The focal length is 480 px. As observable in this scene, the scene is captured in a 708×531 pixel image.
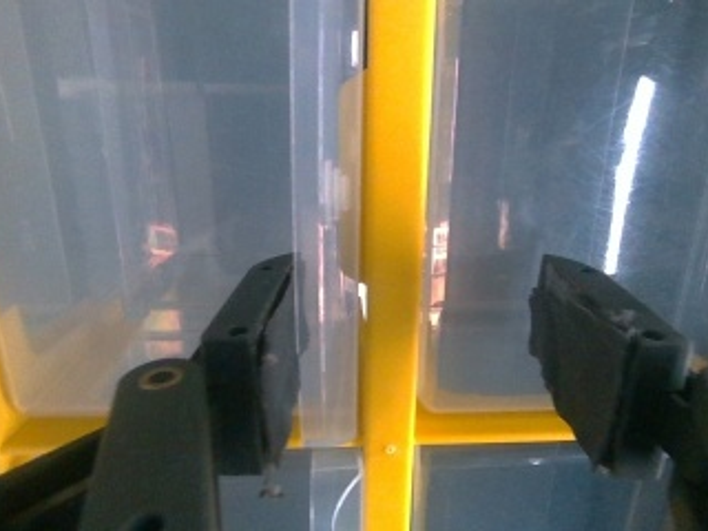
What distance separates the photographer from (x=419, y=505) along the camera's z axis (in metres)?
0.123

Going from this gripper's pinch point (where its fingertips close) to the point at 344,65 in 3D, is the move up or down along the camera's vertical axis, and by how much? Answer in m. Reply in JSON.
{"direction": "up", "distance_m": 0.043}

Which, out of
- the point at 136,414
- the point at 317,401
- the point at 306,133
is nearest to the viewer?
the point at 136,414

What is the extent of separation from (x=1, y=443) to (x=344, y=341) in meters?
0.082

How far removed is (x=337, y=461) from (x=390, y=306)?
41mm

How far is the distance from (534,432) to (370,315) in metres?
0.044

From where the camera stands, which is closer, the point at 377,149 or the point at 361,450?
the point at 377,149

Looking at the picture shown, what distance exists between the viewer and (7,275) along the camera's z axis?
0.356 feet

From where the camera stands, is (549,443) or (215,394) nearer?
(215,394)

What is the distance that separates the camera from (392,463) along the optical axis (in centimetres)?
11.3

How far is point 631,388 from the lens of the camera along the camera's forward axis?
0.222 feet

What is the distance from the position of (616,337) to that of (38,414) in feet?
0.394

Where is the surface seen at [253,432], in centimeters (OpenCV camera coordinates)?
(-1.4, 2.4, 7.0)

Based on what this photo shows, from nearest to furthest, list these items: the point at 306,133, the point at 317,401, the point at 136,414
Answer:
1. the point at 136,414
2. the point at 306,133
3. the point at 317,401

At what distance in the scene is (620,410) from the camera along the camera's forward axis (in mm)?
70

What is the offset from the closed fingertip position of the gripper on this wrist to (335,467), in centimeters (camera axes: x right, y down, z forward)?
(-1.7, 4.1, 0.1)

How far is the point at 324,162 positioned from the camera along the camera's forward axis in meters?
0.089

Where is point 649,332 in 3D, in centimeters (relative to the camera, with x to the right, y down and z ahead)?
(4.4, 1.0, 6.9)

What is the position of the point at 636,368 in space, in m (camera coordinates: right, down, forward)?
(0.040, 0.015, 0.067)

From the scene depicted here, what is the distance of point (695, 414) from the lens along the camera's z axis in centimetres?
6.0

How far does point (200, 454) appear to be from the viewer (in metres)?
0.051

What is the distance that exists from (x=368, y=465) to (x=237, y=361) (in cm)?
6.1

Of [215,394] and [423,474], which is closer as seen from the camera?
[215,394]

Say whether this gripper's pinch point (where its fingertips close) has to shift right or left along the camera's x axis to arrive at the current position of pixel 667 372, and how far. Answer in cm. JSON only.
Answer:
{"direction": "right", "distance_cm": 3.1}

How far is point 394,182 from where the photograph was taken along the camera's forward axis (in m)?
0.092

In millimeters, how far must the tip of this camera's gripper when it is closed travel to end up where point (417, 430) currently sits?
33
